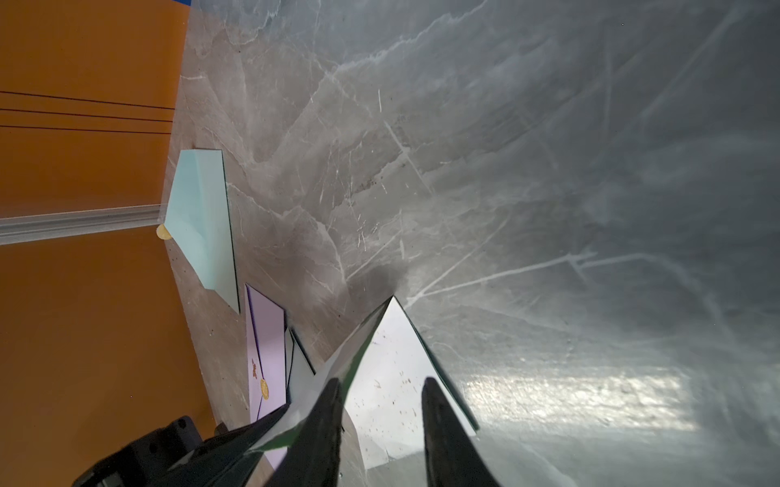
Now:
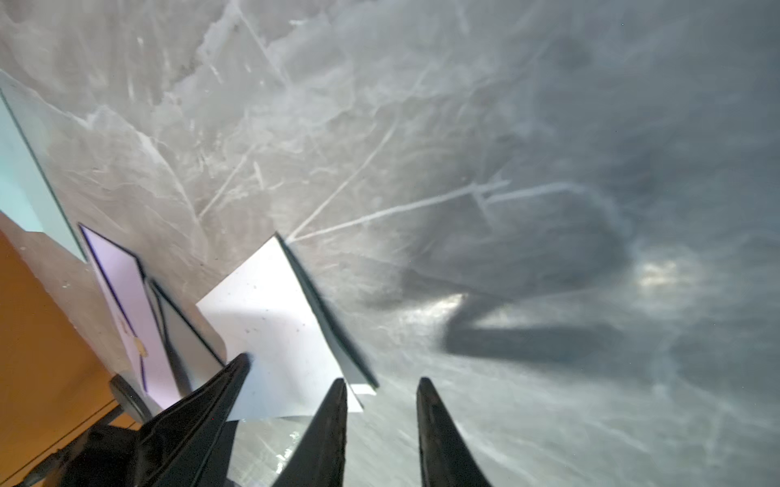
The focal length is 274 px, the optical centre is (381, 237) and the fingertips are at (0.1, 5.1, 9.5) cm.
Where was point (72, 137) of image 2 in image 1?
[266, 225]
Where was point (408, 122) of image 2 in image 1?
[518, 216]
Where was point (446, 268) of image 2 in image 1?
[551, 317]
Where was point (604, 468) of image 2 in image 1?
out of view
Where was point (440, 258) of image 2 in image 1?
[546, 309]
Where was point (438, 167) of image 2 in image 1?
[541, 244]
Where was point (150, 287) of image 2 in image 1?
[289, 335]
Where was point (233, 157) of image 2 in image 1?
[384, 237]
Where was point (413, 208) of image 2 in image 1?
[522, 271]
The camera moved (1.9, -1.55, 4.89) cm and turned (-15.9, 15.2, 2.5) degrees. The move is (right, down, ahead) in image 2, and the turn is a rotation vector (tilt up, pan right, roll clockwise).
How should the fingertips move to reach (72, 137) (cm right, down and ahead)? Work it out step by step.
Match in image 1: (266, 225)
Lens distortion: small
With the camera's turn undone = (266, 225) rotated by (15.9, -15.2, -2.5) degrees = (154, 144)
Parallax in x = 154 - 72 = 82 px
Pixels from centre = 154 - 381 = -227 px
Depth = (focal length * move right - pixels from centre * move ahead) / parallax = (274 * 1.9 - (-227) * 4.89) / 82 = (520.6 - (-1110.03)) / 82 = 1630.63 / 82 = 19.9 cm
Right of the camera ≈ -22.6 cm
Down from the camera ≈ -6.8 cm
From the fingertips = (right, down, depth) - fingertips = (-22.6, -6.8, 19.9) - (0.1, 5.1, 9.5) = (-22.7, -11.9, 10.4) cm
Between the fingers? no
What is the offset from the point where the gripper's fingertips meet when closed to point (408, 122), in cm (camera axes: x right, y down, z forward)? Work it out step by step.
Match in image 1: (518, 216)
Lens distortion: small
With the camera's turn undone = (518, 216) rotated by (15.9, -15.2, -2.5) degrees = (439, 137)
Parallax in x = 439 - 408 = 31 px
Pixels from centre = 439 - 381 = 58 px
Depth = (focal length * move right - pixels from centre * move ahead) / parallax = (274 * 1.9 - 58 * 4.89) / 31 = (520.6 - 283.62) / 31 = 236.98 / 31 = 7.6 cm
Right of the camera ≈ 0.7 cm
Down from the camera ≈ -3.0 cm
From the fingertips = (right, down, depth) - fingertips = (0.7, -3.0, 7.6) - (0.1, 5.1, 9.5) = (0.6, -8.1, -1.9) cm
Between the fingers? no
